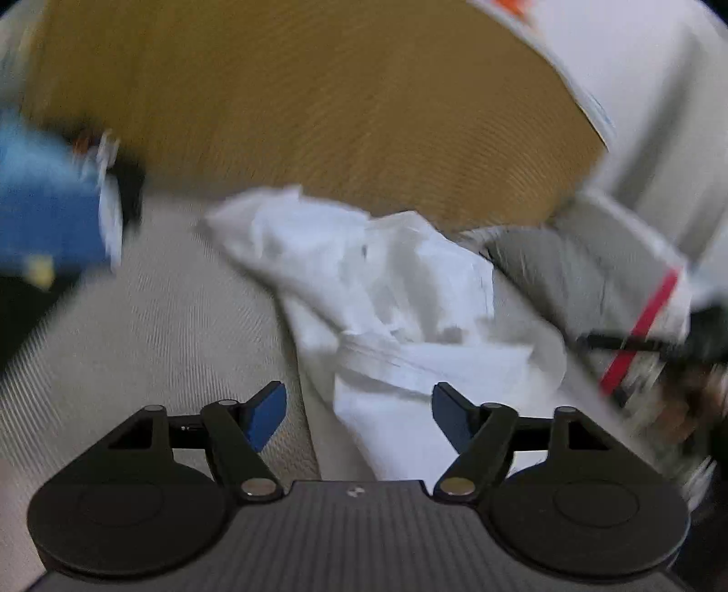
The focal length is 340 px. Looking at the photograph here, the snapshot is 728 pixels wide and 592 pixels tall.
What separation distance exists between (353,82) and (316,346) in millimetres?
401

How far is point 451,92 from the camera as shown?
19.12 inches

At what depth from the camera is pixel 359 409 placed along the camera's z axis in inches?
9.20

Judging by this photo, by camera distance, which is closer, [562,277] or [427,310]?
[427,310]

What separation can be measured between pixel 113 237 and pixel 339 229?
0.258 meters

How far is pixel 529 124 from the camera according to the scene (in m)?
0.565

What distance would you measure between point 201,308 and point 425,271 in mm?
241

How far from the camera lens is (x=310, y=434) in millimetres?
206

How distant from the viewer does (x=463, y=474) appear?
0.208 ft

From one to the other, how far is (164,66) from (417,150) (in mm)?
423

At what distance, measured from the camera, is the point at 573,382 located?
14.66 inches

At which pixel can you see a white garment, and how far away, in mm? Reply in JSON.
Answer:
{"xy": [387, 309], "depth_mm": 330}

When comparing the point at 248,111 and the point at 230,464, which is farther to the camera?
the point at 248,111

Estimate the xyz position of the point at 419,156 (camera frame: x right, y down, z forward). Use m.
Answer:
(0.105, -0.253, 0.536)

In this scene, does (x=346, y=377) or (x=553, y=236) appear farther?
(x=553, y=236)

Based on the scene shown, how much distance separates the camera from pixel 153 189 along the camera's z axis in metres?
0.341

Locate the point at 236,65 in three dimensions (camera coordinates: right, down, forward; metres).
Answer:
(-0.165, -0.327, 0.356)

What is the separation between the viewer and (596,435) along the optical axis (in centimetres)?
6.9
